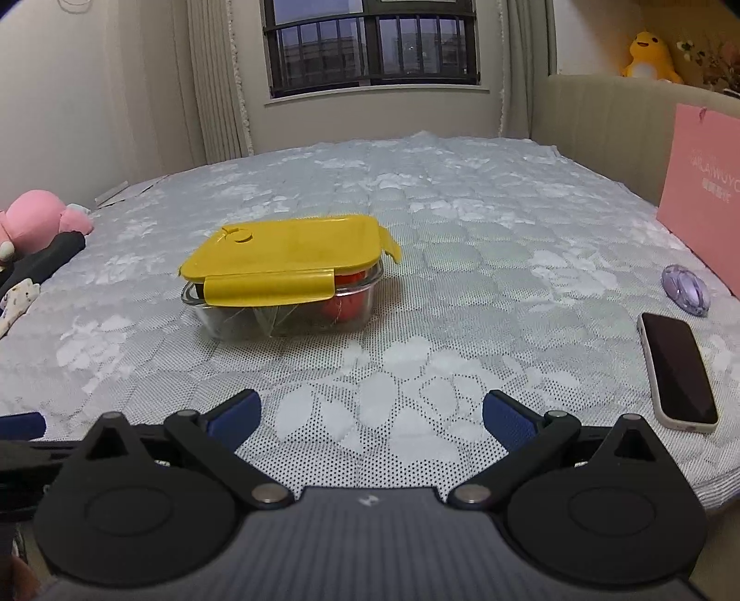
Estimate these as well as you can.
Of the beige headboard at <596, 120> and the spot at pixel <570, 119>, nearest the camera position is the beige headboard at <596, 120>.
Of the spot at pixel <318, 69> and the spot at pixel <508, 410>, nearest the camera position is the spot at pixel <508, 410>.
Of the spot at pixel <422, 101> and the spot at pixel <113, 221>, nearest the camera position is the spot at pixel <113, 221>.
